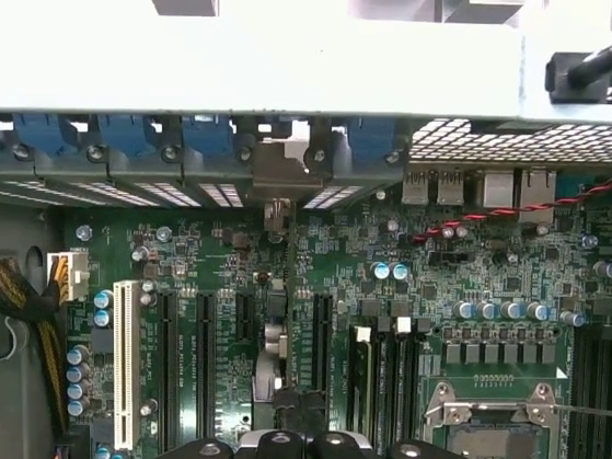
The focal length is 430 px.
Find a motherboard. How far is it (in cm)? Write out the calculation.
Location: (432, 337)
Edges: (67, 330), (572, 345)
Size in pixels = √((572 − 67)² + (345 − 330)²) = 505 px
Actual size ≈ 27.2 cm
Distance from the camera = focal length × actual size / size in pixels = 430 × 27.2 / 505 = 23.2 cm
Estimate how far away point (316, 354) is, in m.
0.227
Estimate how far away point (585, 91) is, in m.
0.079
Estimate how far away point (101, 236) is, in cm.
22.4
